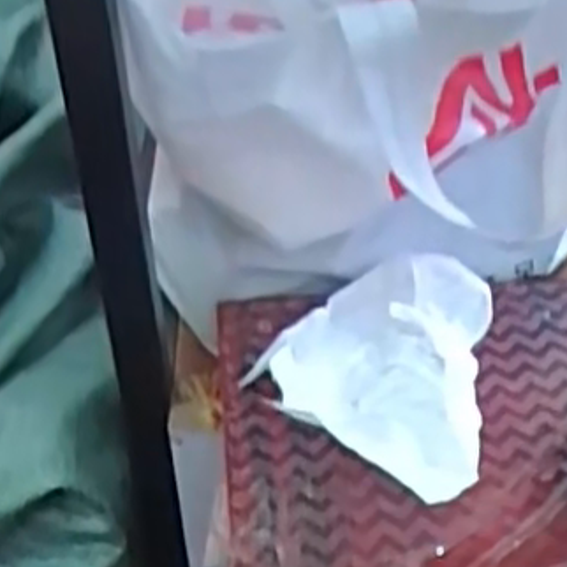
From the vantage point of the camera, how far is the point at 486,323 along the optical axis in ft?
1.93

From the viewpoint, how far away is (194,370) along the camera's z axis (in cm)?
62.5

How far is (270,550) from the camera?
0.49 meters

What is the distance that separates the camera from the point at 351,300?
0.59 metres

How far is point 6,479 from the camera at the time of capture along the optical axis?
627 millimetres

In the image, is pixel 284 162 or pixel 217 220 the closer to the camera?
pixel 284 162

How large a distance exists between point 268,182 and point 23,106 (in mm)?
313

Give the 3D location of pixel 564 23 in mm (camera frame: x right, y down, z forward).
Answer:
(147, -136, 601)

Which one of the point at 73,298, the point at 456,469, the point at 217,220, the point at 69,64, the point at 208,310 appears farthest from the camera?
the point at 73,298

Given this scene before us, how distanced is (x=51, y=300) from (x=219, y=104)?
11.94 inches

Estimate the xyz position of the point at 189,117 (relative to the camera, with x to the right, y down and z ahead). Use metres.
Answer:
(-0.039, -0.069, 0.489)

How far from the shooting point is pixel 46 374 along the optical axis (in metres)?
0.69

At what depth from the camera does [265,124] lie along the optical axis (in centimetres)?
49.4

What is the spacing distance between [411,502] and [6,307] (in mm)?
329

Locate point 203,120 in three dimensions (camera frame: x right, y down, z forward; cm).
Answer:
(-3.3, -6.7, 48.8)

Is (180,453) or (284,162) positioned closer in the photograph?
(284,162)

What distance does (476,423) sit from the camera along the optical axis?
1.746ft

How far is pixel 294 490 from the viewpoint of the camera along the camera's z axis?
0.51 metres

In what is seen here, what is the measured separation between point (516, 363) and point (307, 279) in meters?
0.12

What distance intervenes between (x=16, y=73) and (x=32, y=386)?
0.764 ft

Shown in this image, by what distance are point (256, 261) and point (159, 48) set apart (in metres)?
0.19

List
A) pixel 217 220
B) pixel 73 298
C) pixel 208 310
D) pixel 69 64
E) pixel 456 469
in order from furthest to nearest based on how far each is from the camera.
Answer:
pixel 73 298, pixel 208 310, pixel 217 220, pixel 456 469, pixel 69 64
